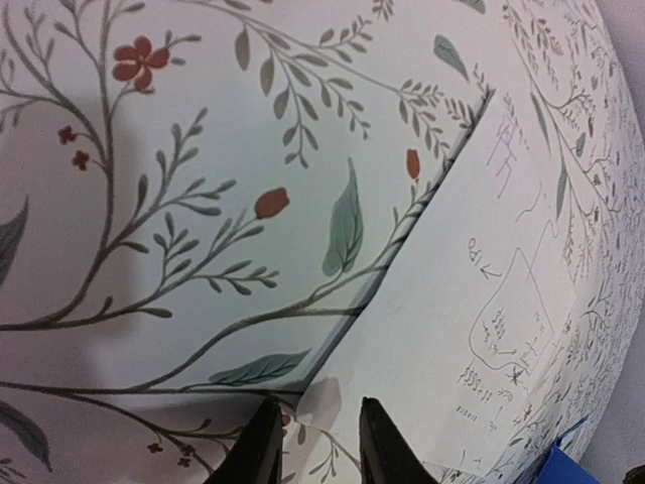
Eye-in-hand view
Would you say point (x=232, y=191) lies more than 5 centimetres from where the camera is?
yes
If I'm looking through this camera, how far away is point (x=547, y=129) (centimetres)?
Estimated at 15.7 centimetres.
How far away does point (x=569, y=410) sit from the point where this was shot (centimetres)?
It's about 29.9 centimetres away.
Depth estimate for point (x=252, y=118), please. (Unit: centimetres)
8.0 centimetres, roughly.
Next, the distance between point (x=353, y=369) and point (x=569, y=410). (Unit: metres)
0.384 metres or so.
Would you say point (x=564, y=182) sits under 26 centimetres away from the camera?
yes
